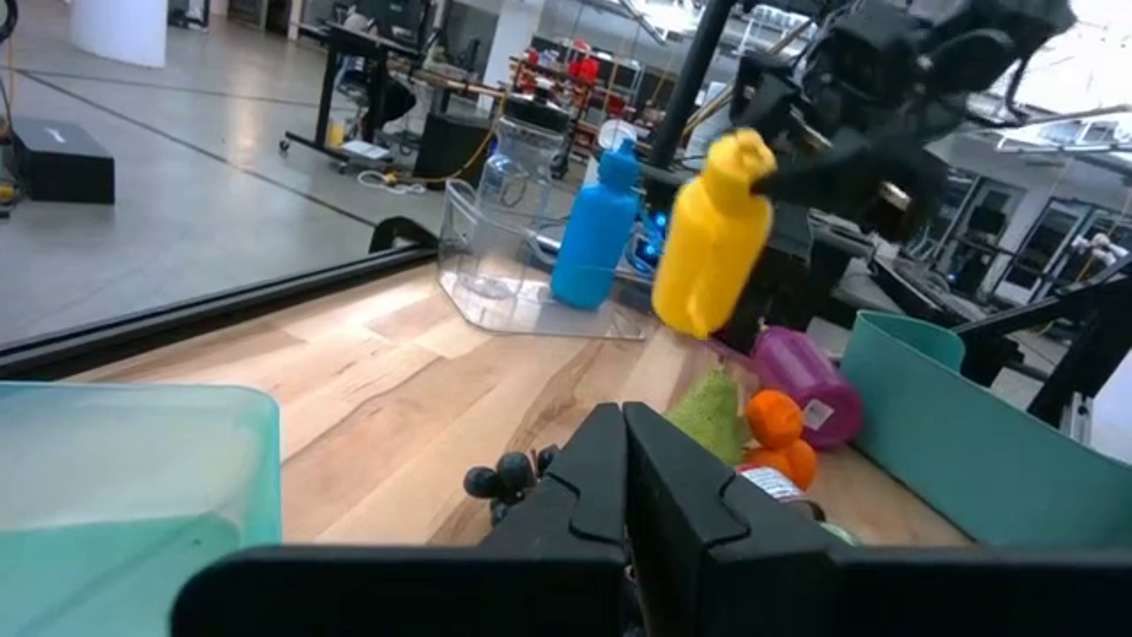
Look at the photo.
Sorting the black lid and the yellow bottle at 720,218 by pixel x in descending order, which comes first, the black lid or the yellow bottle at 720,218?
the yellow bottle
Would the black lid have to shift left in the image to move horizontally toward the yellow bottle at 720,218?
no
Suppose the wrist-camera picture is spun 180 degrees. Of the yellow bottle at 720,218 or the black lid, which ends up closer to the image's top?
the yellow bottle
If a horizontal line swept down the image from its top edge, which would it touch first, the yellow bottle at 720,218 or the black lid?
the black lid
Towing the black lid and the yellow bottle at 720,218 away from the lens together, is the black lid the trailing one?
no
